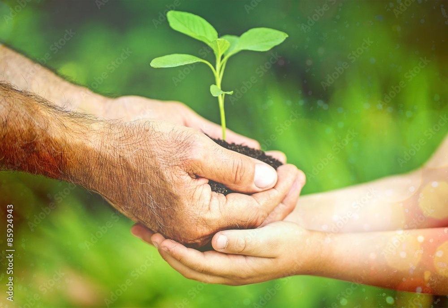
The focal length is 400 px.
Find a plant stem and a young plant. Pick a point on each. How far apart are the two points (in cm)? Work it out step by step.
Plant stem: at (220, 97), depth: about 27.1 cm
Young plant: at (218, 48), depth: about 26.3 cm
Difference in the image plane: about 3.0 cm
Depth difference = 27.1 - 26.3 = 0.8 cm
Total distance = sqrt(difference in the image plane^2 + depth difference^2) = sqrt(3.0^2 + 0.8^2) = 3.1 cm
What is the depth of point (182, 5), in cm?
30.4
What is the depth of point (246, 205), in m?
0.265
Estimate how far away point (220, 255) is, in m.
0.271
